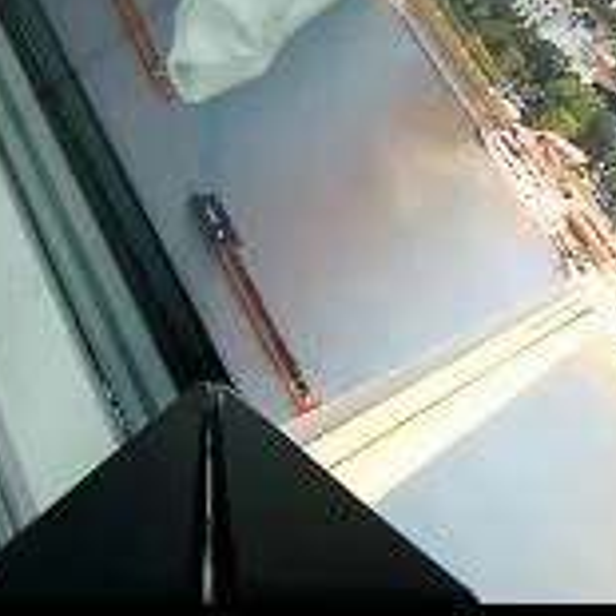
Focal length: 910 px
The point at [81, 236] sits 57 cm from the camera.
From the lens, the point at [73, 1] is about 62 cm away.
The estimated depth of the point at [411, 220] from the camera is 49 cm.
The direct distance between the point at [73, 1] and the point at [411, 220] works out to 30 cm.
